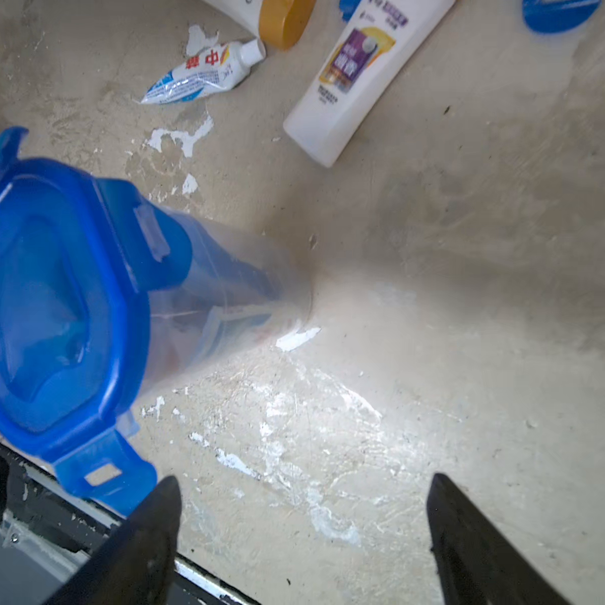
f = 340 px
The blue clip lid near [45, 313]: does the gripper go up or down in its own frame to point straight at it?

Shift up.

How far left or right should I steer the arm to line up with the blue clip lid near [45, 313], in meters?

My estimate is 0.078 meters to the left.

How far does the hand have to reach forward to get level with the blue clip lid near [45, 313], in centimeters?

2.6 centimeters.

